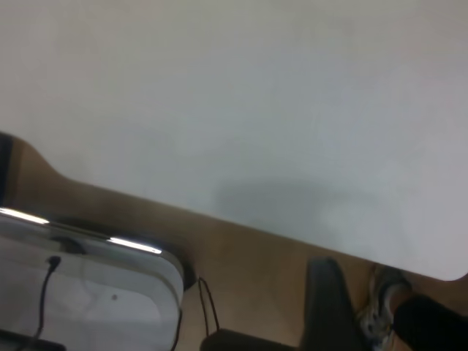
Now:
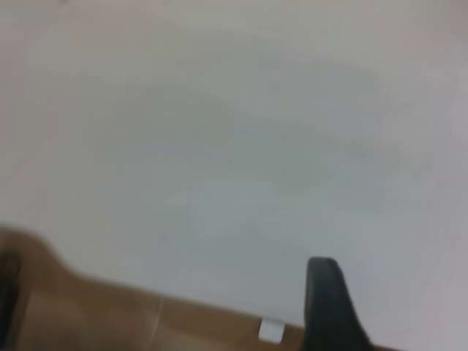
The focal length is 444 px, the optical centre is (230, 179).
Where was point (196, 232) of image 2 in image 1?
[177, 148]
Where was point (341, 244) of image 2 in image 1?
[320, 163]
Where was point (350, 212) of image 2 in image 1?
[333, 131]
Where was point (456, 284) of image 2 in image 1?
[424, 203]
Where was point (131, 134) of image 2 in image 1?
[107, 36]
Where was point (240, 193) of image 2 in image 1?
[223, 108]
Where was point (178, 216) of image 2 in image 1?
[160, 131]
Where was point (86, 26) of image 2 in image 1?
out of view
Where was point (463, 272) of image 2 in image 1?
[433, 192]
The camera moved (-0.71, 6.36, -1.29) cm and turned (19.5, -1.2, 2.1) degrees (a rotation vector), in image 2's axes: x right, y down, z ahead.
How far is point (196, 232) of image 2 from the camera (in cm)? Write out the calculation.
Same point in image 1: (177, 148)
Lens distortion: small
Without the rotation = (177, 148) rotated by (-19.5, 1.2, -2.1) degrees = (186, 304)
Disparity in y = 304 - 232 = 72 px
Pixels from centre = 304 - 179 = 125 px
Depth = (focal length × move down - pixels from centre × move ahead) / disparity = (444 × 6.36 - 125 × (-1.29)) / 72 = (2823.84 - (-161.25)) / 72 = 2985.09 / 72 = 41.5 cm
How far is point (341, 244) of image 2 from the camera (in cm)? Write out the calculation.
Same point in image 1: (320, 163)
Lens distortion: small
Without the rotation = (320, 163) rotated by (-19.5, 1.2, -2.1) degrees = (336, 315)
Disparity in y = 315 - 244 = 71 px
Pixels from centre = 315 - 179 = 136 px
Depth = (focal length × move down - pixels from centre × move ahead) / disparity = (444 × 6.36 - 136 × (-1.29)) / 71 = (2823.84 - (-175.44)) / 71 = 2999.28 / 71 = 42.2 cm
